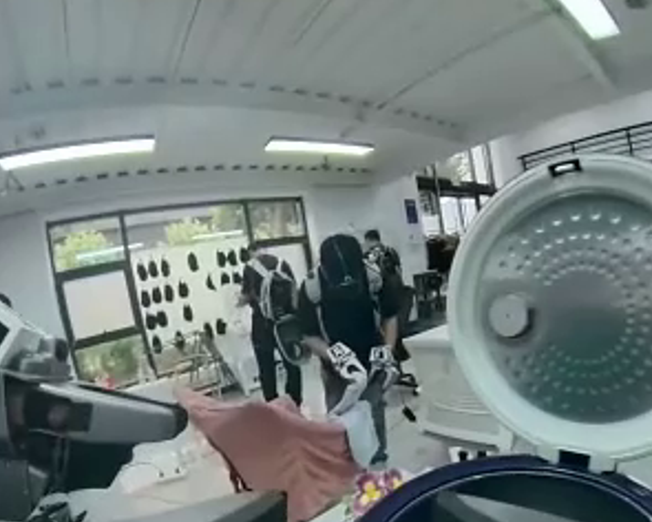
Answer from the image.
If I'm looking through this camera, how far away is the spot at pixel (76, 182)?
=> 368 cm, roughly.
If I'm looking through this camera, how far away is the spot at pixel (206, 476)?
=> 207 cm, roughly.
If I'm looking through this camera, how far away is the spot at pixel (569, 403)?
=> 24 cm, roughly.
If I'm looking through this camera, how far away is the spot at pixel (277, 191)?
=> 493 cm, roughly.
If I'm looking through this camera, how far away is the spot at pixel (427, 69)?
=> 281 cm, roughly.
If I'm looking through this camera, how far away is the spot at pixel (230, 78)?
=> 262 cm, roughly.
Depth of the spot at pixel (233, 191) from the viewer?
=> Looks like 460 cm.
